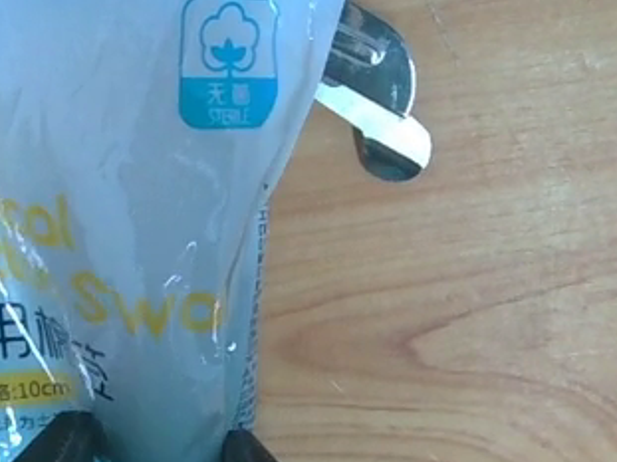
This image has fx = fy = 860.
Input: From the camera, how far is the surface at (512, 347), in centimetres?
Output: about 15.4 centimetres
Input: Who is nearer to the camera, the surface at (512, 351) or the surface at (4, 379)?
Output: the surface at (4, 379)
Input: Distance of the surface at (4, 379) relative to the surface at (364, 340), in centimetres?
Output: about 6.2 centimetres
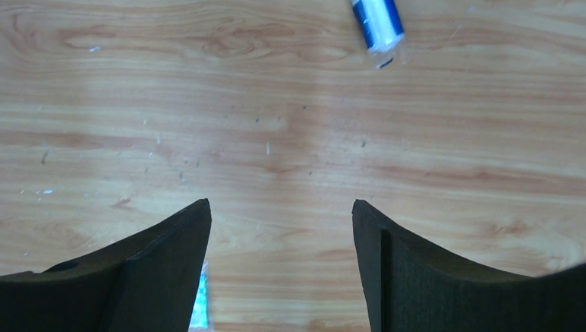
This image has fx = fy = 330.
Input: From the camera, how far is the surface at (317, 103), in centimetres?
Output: about 30.3 centimetres
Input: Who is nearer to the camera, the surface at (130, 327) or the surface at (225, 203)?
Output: the surface at (130, 327)
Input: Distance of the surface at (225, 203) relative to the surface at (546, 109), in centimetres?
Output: about 32.0 centimetres
